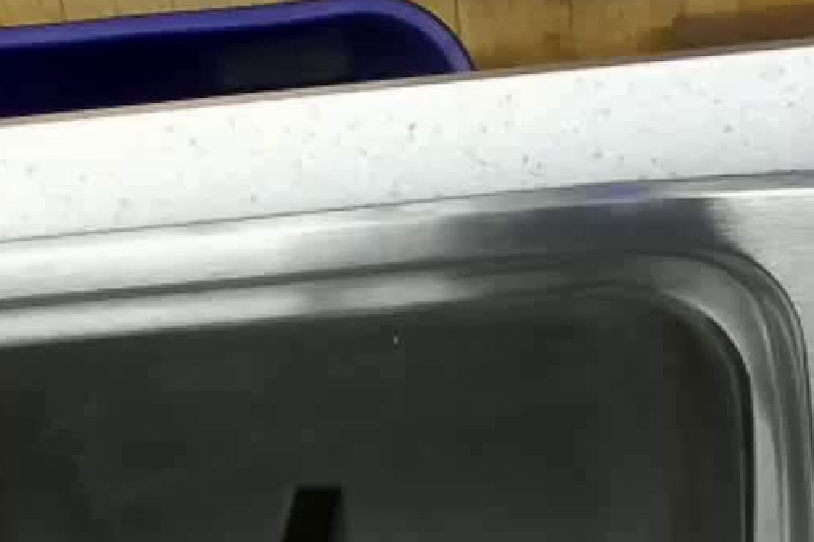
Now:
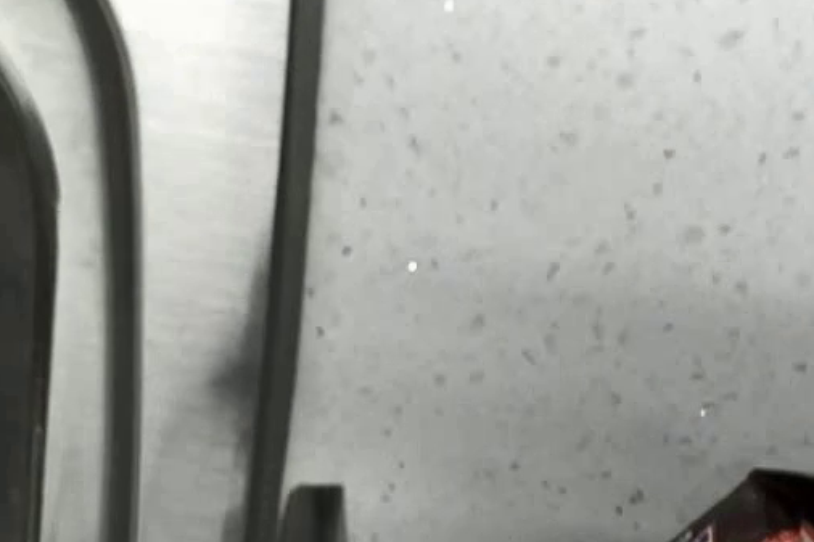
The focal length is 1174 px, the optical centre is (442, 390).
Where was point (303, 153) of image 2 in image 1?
out of view
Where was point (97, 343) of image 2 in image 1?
[778, 454]
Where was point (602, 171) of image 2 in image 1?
out of view
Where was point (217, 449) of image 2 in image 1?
out of view
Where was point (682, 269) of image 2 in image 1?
out of view
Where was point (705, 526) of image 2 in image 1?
out of view
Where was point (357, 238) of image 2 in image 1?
out of view
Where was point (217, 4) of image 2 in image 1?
out of view
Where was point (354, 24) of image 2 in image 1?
out of view
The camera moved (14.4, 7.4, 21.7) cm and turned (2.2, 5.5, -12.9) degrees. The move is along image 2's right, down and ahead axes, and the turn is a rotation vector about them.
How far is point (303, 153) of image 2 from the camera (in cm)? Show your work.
Same point in image 1: out of view, so can't triangulate
Depth by eye ~ 22.3 cm
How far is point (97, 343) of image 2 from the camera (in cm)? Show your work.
Same point in image 1: (778, 454)
Lens distortion: small
Corrected for the turn = (778, 454) rotated by (-2.2, -5.5, 12.9) degrees = (634, 557)
Parallax in x = 634 - 97 = 537 px
Pixels from centre = 634 - 442 = 192 px
Depth = (focal length * move right - pixels from centre * move ahead) / parallax = (1174 * 14.4 - 192 * 21.7) / 537 = (16905.6 - 4166.4) / 537 = 12739.2 / 537 = 23.7 cm
